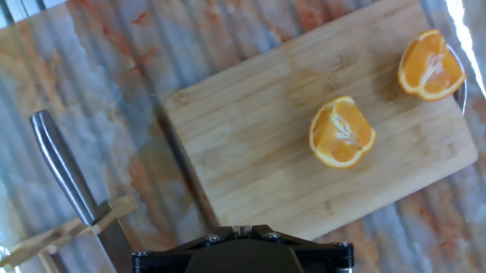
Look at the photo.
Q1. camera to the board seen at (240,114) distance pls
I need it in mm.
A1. I'd say 416 millimetres.

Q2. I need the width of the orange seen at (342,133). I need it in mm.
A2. That'd be about 68 millimetres.

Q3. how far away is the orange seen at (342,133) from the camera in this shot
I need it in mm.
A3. It's about 385 millimetres away.

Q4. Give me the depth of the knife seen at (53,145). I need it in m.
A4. 0.323 metres or so.

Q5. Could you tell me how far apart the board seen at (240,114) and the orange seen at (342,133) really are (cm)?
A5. It's about 12.1 centimetres.

